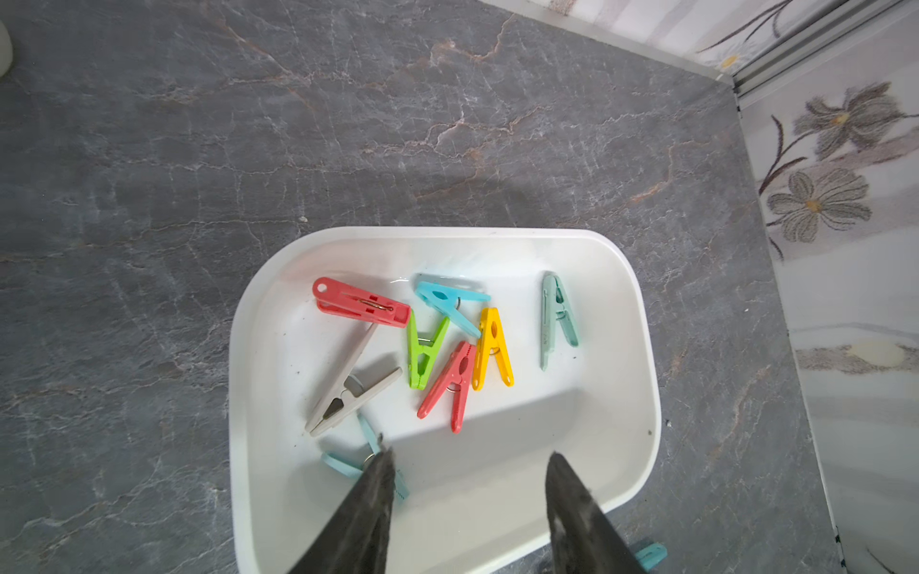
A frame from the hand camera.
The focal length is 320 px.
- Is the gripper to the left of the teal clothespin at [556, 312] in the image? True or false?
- True.
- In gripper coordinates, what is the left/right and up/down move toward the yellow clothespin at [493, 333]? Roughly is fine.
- Right: 2 centimeters / down: 5 centimeters.
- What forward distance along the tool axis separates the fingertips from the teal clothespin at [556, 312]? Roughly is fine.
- 16 centimeters.
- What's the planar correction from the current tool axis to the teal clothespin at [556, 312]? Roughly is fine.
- Right: 7 centimeters / down: 5 centimeters.
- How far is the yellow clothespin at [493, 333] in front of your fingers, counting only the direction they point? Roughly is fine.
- 13 centimeters.
